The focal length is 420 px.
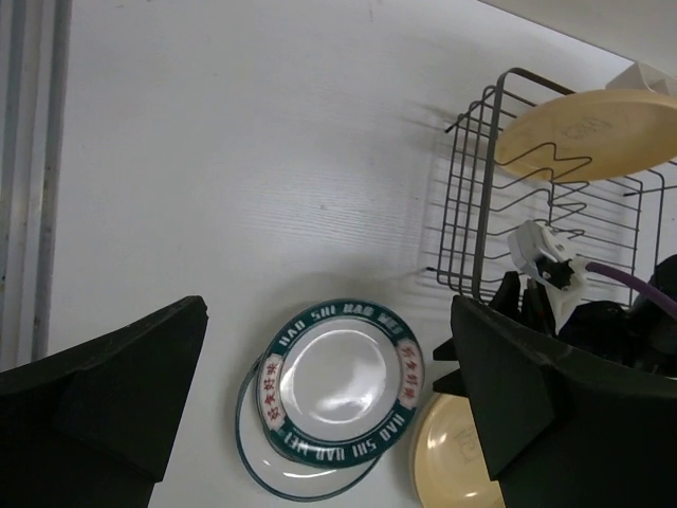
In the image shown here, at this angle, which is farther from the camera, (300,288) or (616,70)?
(616,70)

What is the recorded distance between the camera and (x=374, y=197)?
0.482 metres

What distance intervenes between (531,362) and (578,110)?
0.419 meters

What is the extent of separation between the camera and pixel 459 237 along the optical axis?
1.735 feet

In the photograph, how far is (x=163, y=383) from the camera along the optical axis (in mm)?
118

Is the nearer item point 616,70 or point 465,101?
point 465,101

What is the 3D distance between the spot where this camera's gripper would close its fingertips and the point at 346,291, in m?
0.318

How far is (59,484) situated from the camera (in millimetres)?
76

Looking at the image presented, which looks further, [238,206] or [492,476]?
[238,206]

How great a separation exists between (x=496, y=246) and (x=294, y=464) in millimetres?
367

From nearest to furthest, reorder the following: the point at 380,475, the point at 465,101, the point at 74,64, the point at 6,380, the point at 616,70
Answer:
the point at 6,380 < the point at 74,64 < the point at 380,475 < the point at 465,101 < the point at 616,70

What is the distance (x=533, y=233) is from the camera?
12.07 inches

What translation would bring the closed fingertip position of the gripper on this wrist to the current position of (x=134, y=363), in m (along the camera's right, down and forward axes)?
(-0.045, 0.009, -0.048)

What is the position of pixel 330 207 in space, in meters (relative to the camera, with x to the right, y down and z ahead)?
(-0.012, -0.058, 0.460)

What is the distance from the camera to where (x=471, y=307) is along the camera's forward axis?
12.9cm

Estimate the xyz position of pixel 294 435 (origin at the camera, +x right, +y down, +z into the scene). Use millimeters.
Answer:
(-48, 180, 422)

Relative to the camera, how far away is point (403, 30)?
0.499 meters

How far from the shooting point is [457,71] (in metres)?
0.530

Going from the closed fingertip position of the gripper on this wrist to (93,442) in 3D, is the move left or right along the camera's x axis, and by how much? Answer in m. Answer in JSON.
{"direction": "left", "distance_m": 0.046}

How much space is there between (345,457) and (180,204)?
1.012 ft

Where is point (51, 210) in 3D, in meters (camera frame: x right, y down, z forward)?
(-0.253, -0.043, 0.357)

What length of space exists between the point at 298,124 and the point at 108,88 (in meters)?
0.182

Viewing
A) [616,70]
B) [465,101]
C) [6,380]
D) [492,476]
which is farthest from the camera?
[616,70]

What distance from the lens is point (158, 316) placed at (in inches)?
4.74

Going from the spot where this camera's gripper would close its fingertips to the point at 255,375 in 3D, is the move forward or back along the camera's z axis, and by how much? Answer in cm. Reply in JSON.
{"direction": "forward", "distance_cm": 26.1}

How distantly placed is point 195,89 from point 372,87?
19.9 centimetres

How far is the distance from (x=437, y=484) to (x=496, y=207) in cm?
35.8
